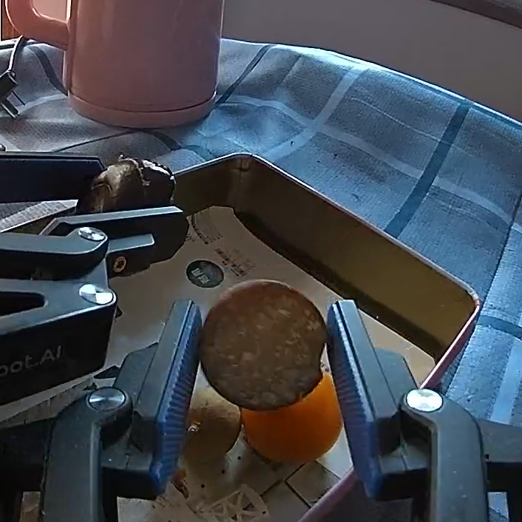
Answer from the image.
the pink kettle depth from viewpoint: 33.1 cm
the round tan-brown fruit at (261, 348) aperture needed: 2.9 cm
